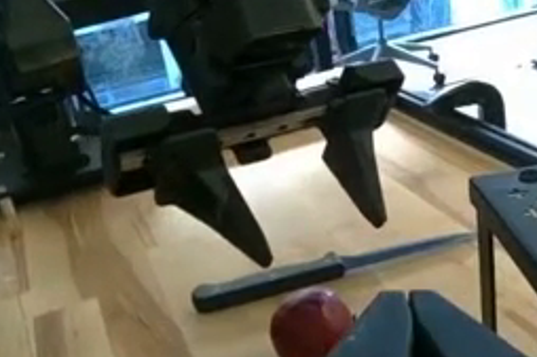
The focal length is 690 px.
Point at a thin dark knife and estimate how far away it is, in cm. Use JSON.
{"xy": [326, 269], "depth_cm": 48.1}
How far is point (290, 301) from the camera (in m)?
0.393
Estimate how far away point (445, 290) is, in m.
0.456
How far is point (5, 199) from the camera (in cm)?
64.3
